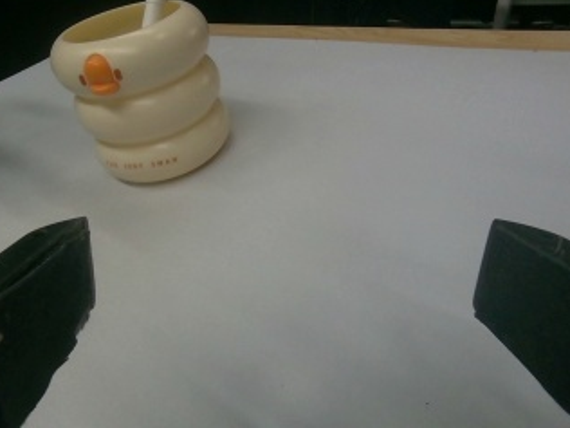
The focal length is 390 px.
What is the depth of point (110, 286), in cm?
21.5
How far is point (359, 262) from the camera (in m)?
0.19
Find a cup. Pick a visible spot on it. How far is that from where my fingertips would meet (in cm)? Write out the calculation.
Where the fingertips would meet: at (273, 233), depth ≈ 11.2 cm
Cup: at (137, 73), depth ≈ 22.0 cm
Ahead = object depth − fingertip depth = 22.0 − 11.2 = 10.8 cm
Right of the fingertips ≈ -6.8 cm
Down from the fingertips ≈ -8.4 cm
Distance = √(ahead² + right² + down²) = √(10.8² + (-6.8)² + (-8.4)²) = 15.3 cm
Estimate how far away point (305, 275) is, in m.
0.20
